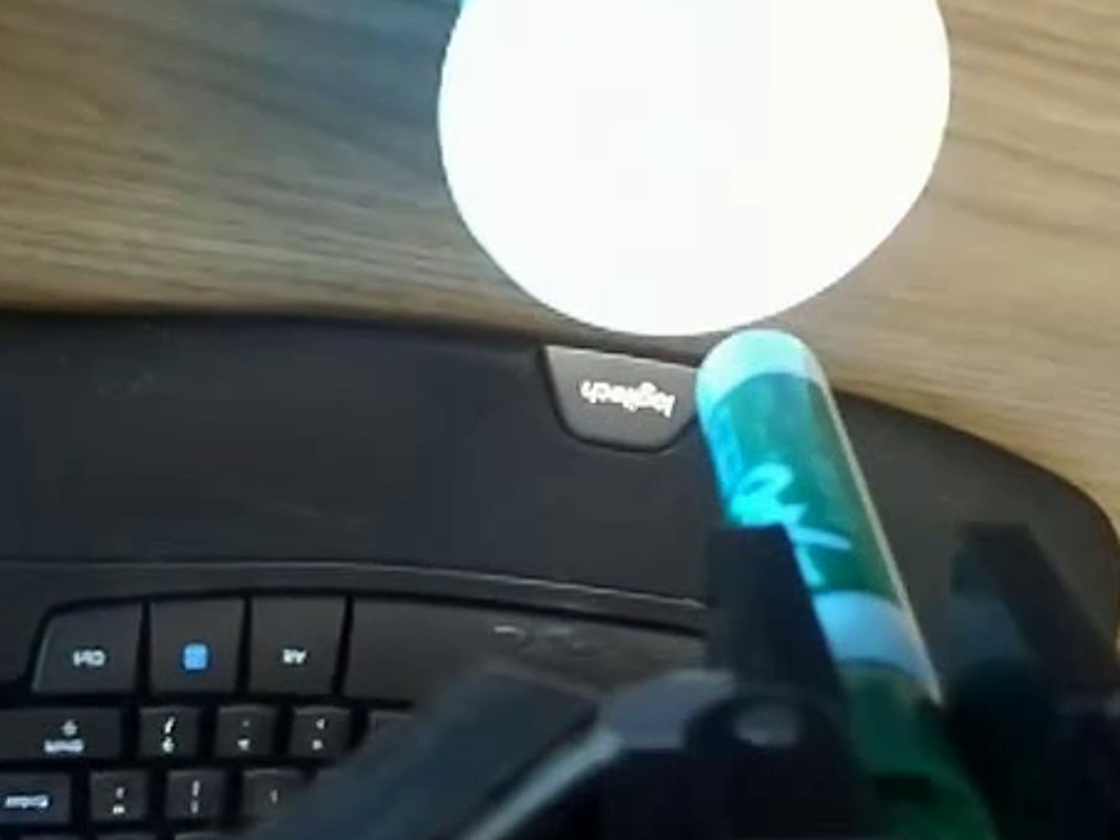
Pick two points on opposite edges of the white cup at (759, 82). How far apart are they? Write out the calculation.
Real size ~ 8.8 cm
Opposite edges: (450, 39), (951, 110)
Apparent size = sqrt((951 - 450)**2 + (110 - 39)**2) = 506 px
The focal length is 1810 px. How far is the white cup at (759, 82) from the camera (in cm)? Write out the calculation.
Distance from the camera = focal length * real size / apparent size = 1810 * 8.8 / 506 = 31.5 cm
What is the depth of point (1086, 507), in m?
0.489
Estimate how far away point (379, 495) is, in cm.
43.7
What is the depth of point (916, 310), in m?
0.461
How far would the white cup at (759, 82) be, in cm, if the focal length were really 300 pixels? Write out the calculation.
Distance from the camera = focal length * real size / apparent size = 300 * 8.8 / 506 = 5.2 cm
